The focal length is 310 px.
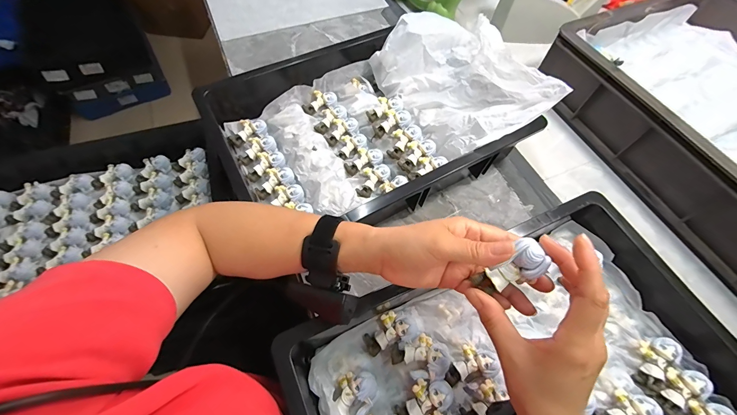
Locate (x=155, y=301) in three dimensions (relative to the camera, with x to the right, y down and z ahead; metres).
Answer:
(-0.162, 0.071, 0.237)

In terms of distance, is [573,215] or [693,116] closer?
[573,215]

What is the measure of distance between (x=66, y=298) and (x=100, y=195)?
0.458 meters

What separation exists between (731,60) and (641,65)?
157 millimetres

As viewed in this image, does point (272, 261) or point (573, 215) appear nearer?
point (272, 261)

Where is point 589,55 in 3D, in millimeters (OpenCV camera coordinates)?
(341, -235, 482)

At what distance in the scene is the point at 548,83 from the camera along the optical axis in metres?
0.406

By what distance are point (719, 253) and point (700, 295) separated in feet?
0.206

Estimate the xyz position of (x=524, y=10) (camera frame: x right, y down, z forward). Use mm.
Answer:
(301, -379, 599)

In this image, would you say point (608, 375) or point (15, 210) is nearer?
point (608, 375)

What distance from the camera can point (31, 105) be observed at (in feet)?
5.698

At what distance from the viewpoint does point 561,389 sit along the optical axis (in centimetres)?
21.7

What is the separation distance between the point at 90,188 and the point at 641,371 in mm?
857

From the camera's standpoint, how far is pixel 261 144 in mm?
481

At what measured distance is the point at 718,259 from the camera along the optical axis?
1.396 feet

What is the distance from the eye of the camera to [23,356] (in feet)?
0.541

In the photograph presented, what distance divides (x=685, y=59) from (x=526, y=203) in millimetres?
404

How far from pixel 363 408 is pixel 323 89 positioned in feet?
1.522

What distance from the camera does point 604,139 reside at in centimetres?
51.2

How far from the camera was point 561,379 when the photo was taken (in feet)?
0.706

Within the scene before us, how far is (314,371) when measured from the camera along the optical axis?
328 millimetres

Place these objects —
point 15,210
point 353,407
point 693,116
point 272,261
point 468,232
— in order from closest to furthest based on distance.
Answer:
point 468,232, point 272,261, point 353,407, point 693,116, point 15,210

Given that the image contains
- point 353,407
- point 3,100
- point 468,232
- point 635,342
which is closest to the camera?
point 468,232
